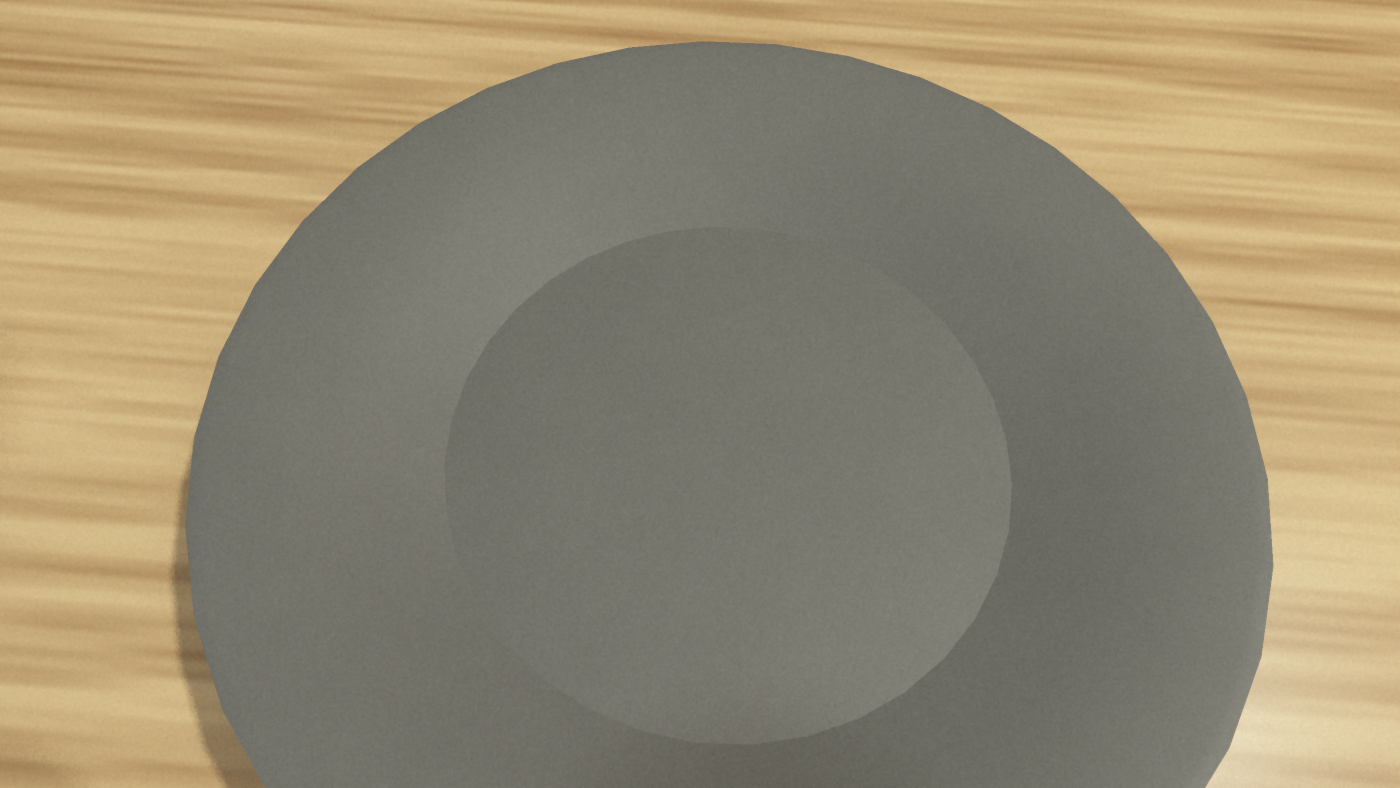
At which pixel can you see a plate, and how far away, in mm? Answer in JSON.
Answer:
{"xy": [727, 454], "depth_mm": 213}

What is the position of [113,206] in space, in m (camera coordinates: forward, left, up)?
(0.246, 0.140, 0.045)

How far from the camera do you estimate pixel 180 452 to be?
215 millimetres

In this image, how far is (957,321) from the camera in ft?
0.75

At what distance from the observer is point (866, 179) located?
0.791 feet

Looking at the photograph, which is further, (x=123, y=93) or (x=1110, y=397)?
(x=123, y=93)

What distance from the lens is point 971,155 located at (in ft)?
0.78

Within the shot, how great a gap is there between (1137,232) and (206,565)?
199 millimetres

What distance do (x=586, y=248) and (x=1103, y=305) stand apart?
11.5cm

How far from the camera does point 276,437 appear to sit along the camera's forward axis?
0.20m

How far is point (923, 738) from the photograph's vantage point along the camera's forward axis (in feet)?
0.60

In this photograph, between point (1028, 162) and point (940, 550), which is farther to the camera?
point (1028, 162)

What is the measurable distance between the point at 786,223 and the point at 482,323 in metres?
0.07

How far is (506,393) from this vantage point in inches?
8.62

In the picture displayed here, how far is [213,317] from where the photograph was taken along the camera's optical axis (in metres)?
0.23

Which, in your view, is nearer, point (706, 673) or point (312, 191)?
point (706, 673)

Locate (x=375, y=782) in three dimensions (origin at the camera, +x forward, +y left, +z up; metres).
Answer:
(0.170, 0.054, -0.064)

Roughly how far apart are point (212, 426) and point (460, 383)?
0.160 ft
